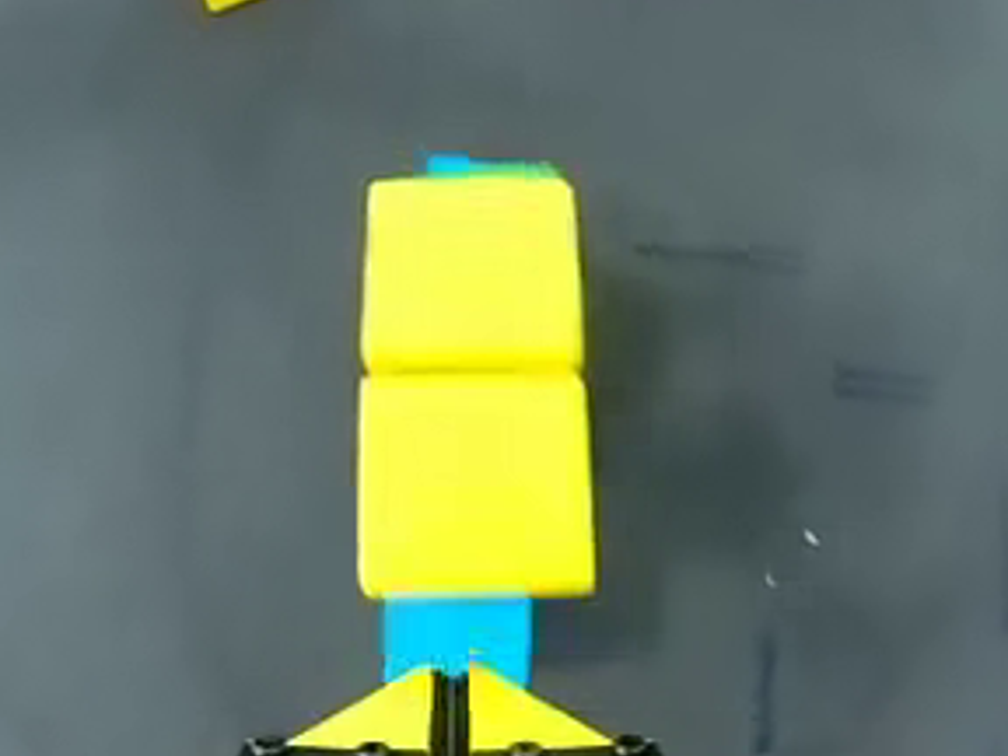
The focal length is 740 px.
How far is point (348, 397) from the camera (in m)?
0.194
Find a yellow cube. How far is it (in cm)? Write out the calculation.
Position in the image: (474, 491)
Edges: (358, 486), (589, 486)
Size in the image = 589 - 358 = 231 px
True size ≈ 3.1 cm
Distance from the camera = focal length × true size / size in the image = 740 × 3.1 / 231 = 9.9 cm
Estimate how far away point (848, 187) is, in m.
0.210
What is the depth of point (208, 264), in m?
0.207
